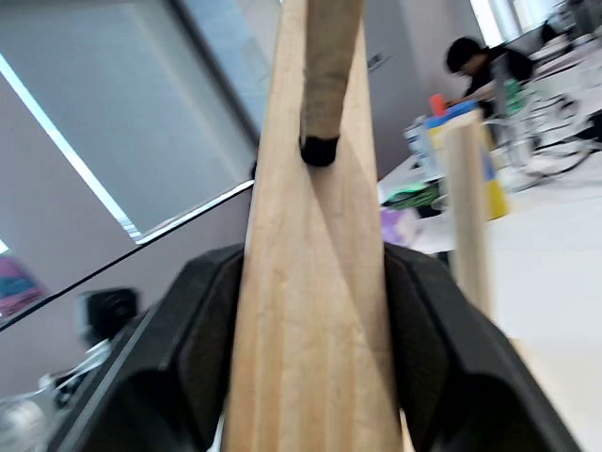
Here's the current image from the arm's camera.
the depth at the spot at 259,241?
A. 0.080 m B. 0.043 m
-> A
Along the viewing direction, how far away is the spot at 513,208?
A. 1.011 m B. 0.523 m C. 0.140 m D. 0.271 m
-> B
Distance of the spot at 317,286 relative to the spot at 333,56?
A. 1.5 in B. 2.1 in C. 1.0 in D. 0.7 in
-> B
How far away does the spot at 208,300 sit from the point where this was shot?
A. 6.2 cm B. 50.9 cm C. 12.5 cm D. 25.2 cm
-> A
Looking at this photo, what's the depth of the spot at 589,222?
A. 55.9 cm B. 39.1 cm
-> B
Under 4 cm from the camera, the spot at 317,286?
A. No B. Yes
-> A
